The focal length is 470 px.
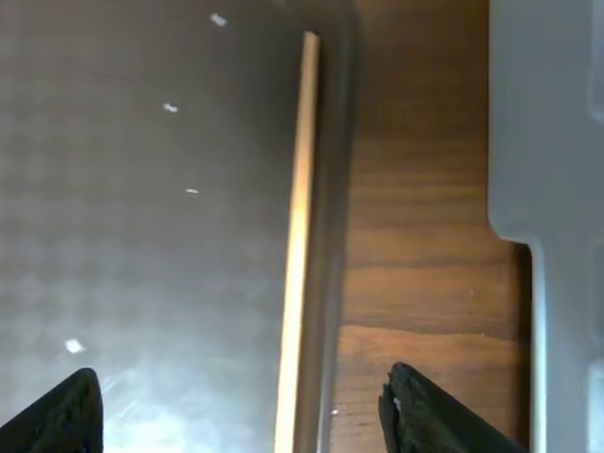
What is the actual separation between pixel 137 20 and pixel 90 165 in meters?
0.066

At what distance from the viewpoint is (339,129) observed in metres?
0.210

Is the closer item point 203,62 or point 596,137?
point 596,137

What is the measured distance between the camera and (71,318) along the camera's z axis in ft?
0.635

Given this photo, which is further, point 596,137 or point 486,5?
point 486,5

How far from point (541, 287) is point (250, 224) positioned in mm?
112

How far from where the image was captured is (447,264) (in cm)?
21.7

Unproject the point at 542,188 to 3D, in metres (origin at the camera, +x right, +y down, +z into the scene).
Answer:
(0.085, -0.014, 0.180)

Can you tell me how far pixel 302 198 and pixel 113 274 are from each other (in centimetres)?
8.9

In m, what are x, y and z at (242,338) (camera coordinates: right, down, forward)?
(-0.026, 0.049, 0.203)

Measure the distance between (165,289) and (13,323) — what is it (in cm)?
7.0

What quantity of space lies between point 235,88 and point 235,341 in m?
0.110

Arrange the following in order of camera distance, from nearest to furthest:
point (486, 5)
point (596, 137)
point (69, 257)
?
point (596, 137) → point (69, 257) → point (486, 5)

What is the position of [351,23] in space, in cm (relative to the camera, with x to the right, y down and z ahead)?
(2.0, -8.9, 21.1)

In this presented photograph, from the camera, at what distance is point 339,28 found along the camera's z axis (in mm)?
209

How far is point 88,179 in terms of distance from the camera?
0.195m

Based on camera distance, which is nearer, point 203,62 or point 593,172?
point 593,172

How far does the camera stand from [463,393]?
21.8 centimetres

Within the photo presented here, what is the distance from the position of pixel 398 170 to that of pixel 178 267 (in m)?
0.106

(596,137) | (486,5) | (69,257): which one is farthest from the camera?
(486,5)

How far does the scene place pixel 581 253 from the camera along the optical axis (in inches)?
6.37

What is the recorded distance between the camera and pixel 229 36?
20.2cm

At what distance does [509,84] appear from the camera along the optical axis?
0.660 feet
